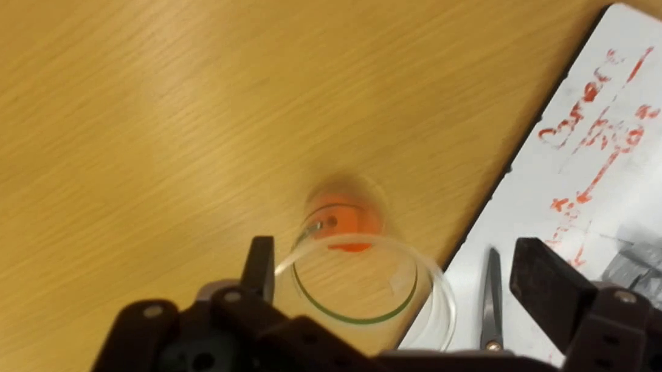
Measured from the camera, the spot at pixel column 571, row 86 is 26.9 centimetres away.
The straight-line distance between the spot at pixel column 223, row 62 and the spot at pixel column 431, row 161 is 14.5 centimetres.
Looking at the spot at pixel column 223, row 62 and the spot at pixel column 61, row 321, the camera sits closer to the spot at pixel column 223, row 62.
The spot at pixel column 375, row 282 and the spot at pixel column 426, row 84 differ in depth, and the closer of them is the spot at pixel column 426, row 84.
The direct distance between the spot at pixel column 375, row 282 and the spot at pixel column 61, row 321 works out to 25.0 centimetres.
